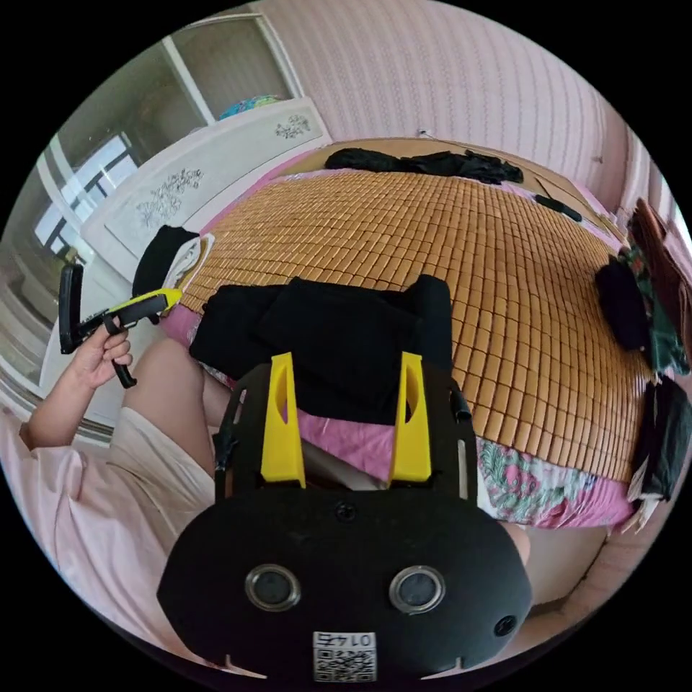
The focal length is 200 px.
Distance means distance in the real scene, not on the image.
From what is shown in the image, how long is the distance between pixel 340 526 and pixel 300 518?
0.011m

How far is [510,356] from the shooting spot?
11.18 inches

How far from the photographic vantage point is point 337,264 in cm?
46.2

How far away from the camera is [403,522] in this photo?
0.041 meters

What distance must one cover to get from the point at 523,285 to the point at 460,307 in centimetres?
18.7

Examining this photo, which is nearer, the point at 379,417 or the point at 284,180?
the point at 379,417

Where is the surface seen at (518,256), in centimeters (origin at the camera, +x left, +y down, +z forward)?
(-42.9, -24.5, 36.6)

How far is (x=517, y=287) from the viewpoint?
33.4 cm

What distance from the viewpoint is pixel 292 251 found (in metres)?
0.529

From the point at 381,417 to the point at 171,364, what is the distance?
0.522 metres

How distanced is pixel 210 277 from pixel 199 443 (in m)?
0.558

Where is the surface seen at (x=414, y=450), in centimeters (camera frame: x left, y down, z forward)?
(-2.3, 3.4, 6.5)

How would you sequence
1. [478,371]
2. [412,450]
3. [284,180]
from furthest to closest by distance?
[284,180] → [478,371] → [412,450]

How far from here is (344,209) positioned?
0.586 m

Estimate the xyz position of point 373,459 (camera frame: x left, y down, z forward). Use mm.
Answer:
(-40, 168, 298)

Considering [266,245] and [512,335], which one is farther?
[266,245]

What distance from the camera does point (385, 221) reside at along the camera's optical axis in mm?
511

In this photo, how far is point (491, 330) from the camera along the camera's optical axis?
31.4cm

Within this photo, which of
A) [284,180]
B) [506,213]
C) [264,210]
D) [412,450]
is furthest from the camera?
[284,180]

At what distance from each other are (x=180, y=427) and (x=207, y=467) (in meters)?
0.097

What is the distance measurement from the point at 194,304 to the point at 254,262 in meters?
0.257

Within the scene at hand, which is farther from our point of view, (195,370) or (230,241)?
(230,241)

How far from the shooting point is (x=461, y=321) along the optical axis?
0.334 metres
